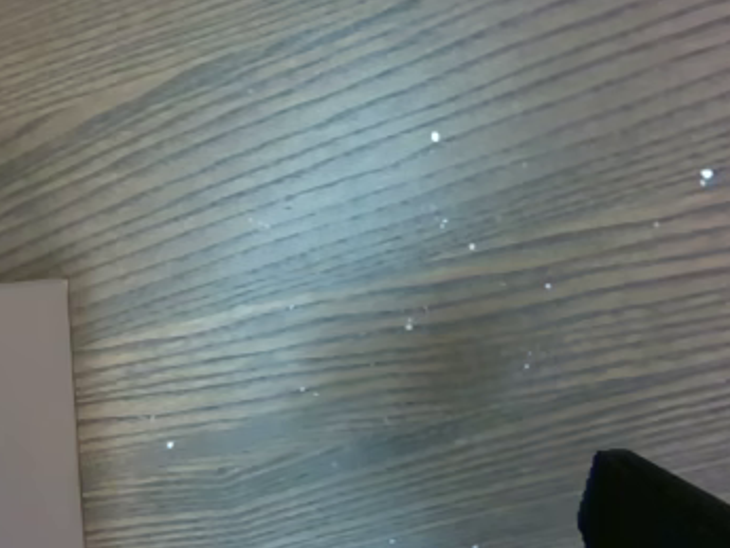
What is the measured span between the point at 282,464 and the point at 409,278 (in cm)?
10.6

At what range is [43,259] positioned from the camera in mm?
326

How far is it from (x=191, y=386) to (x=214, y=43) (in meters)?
0.167

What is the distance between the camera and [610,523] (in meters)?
0.097

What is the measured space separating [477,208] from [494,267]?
0.090ft

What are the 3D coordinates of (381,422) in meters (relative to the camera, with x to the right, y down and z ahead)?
(0.006, 0.068, 0.325)

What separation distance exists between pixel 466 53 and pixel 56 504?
11.12 inches

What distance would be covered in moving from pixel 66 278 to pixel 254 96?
131 mm

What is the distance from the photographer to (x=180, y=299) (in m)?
0.325

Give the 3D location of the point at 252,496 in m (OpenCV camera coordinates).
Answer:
(-0.054, 0.105, 0.327)

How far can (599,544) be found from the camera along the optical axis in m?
0.099

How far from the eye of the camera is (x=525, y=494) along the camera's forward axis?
0.325 m

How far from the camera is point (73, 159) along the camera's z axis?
0.324m

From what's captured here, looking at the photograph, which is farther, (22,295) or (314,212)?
(314,212)

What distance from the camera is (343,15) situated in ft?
1.047

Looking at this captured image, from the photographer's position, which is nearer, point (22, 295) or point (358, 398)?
point (22, 295)

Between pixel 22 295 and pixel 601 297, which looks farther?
pixel 601 297

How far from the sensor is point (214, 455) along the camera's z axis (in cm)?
32.7

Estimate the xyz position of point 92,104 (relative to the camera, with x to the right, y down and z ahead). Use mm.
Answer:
(-136, -85, 323)

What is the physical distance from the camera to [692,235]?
320mm

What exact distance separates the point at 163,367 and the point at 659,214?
0.234 m
